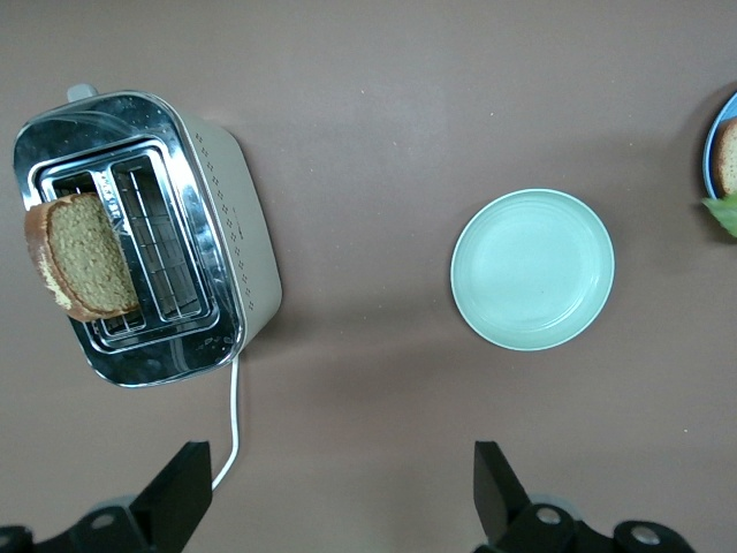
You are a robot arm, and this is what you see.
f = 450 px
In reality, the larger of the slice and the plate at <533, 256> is the plate.
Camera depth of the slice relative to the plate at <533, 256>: closer.
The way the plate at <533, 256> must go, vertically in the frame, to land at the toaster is up.
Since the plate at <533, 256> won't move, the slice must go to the right in the image to meet it.
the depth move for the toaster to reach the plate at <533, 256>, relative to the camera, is farther
